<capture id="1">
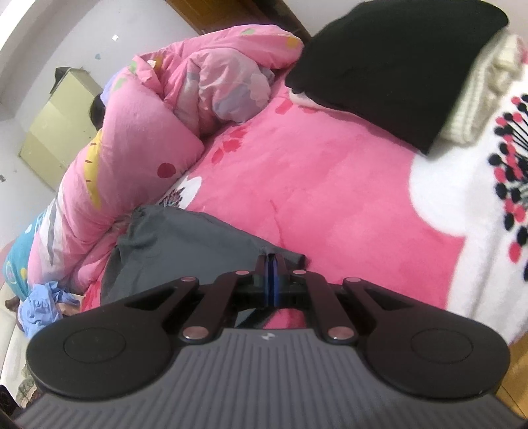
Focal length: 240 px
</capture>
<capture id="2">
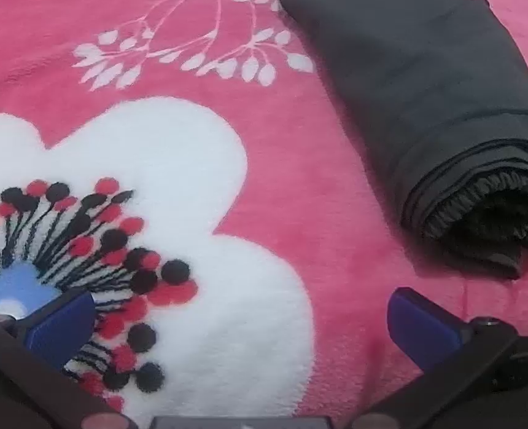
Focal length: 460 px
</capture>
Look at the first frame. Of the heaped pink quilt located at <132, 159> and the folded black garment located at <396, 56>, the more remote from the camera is the heaped pink quilt.
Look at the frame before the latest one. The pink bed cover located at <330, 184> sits 20.6cm from the camera.
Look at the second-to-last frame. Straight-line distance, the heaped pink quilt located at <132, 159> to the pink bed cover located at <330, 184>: 45.7cm.
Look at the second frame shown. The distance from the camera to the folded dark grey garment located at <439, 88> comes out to 18.4cm.
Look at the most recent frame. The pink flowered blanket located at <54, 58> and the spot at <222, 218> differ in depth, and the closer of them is the spot at <222, 218>.
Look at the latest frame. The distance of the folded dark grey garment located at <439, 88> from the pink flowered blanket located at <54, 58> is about 21.8cm.
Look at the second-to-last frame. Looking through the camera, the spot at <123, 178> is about 49.4cm away.
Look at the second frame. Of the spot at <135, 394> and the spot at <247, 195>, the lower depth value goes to the spot at <135, 394>.
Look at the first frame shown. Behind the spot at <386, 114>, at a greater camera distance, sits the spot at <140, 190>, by 36.8cm.
